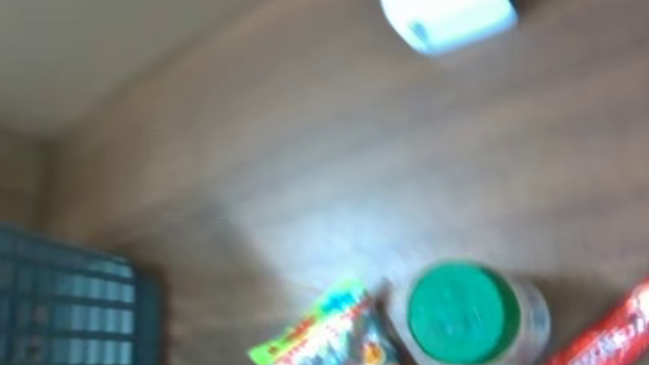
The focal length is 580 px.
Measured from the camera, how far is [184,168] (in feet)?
2.36

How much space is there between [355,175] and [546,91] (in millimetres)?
176

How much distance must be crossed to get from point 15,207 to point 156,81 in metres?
0.38

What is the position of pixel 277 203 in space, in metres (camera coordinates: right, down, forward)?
(-0.051, 0.023, 0.605)

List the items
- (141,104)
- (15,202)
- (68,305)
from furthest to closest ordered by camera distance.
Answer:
(15,202), (141,104), (68,305)

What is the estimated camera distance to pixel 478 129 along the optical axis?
19.19 inches

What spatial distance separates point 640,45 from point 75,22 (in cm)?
60.4

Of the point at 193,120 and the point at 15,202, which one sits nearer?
the point at 193,120

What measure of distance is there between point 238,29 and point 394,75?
0.835 ft

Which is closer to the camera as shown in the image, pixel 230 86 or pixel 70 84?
pixel 230 86

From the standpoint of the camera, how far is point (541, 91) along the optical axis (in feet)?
1.52

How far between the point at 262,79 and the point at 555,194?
351mm

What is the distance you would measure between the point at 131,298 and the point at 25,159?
0.48 metres

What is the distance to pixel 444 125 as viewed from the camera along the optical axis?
1.661 feet

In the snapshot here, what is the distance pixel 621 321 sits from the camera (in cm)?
38.5

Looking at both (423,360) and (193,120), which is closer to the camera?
(423,360)

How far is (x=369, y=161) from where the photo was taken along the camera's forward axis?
0.55 m

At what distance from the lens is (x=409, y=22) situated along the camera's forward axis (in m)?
0.49

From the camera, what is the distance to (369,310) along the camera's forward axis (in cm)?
49.5

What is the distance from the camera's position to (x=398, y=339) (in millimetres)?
486

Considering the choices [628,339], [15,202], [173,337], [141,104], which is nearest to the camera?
[628,339]

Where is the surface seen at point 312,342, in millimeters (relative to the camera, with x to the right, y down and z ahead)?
(-11, 138, 496)

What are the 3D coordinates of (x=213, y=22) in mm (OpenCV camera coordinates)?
(-145, -206, 736)
